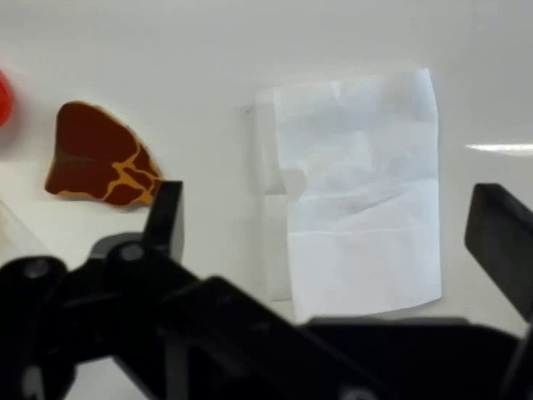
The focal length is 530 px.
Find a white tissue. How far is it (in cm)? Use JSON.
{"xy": [347, 132], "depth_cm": 36.9}
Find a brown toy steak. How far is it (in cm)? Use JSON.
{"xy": [106, 170], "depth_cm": 35.7}
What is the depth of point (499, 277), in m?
0.14
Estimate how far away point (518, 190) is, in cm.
37.6
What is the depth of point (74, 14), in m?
0.36
